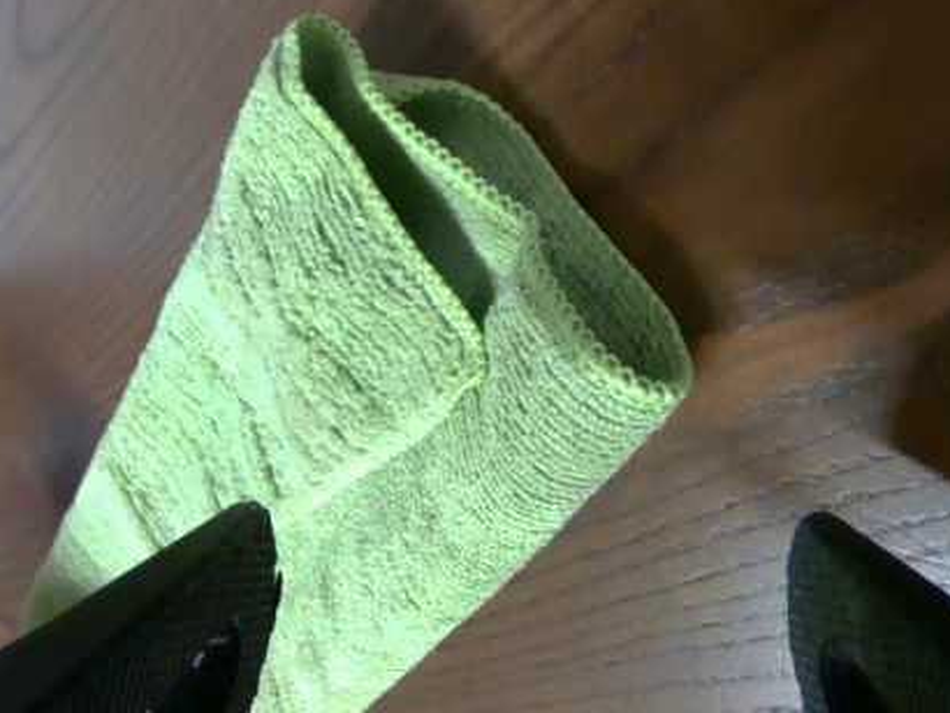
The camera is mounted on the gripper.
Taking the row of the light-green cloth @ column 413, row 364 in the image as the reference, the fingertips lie below it.
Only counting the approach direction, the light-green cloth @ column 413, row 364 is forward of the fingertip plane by 5.8 cm.
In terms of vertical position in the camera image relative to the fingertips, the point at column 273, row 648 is further down.
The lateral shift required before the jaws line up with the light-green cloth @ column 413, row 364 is 2.3 cm to the left.
